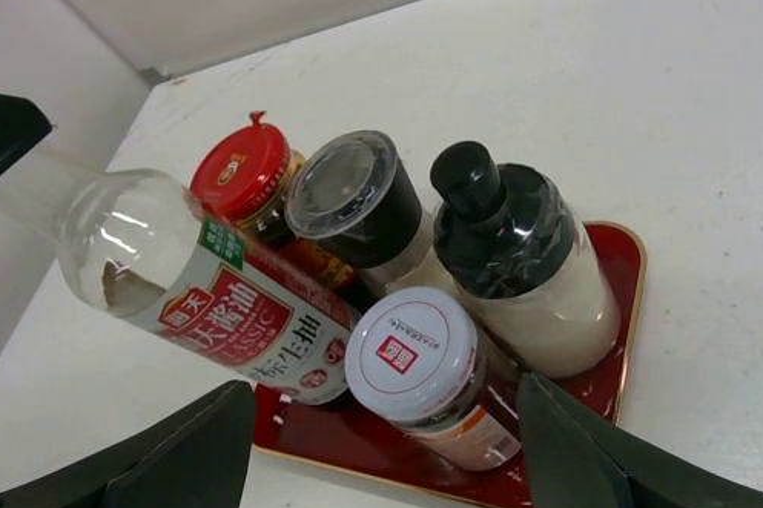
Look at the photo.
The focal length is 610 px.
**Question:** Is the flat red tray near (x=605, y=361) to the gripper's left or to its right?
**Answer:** right

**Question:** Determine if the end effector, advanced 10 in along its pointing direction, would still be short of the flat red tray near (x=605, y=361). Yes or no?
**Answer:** no

